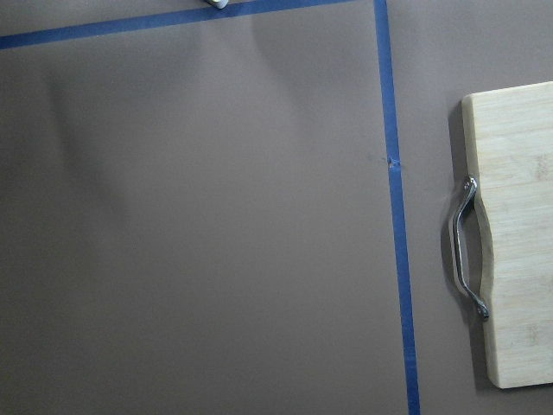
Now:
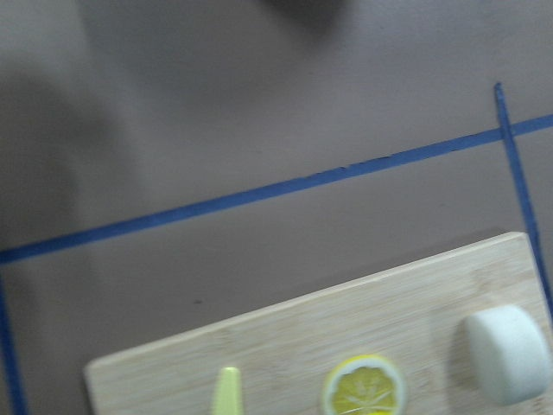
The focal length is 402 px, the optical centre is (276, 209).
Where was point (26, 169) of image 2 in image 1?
out of view
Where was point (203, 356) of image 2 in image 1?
out of view
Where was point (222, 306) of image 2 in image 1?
out of view
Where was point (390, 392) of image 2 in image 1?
out of view
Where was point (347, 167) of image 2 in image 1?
out of view
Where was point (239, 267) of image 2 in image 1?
out of view
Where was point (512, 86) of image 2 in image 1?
out of view
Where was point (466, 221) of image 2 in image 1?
out of view
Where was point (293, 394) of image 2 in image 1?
out of view
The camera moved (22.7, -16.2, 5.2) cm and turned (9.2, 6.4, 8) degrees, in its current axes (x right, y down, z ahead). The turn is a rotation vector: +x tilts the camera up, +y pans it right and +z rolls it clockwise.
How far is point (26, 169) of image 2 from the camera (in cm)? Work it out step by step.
In image 1: out of view, so can't triangulate
Depth ≈ 29.4 cm
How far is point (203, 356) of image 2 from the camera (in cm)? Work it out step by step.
In image 1: out of view, so can't triangulate
Depth ≈ 28.2 cm
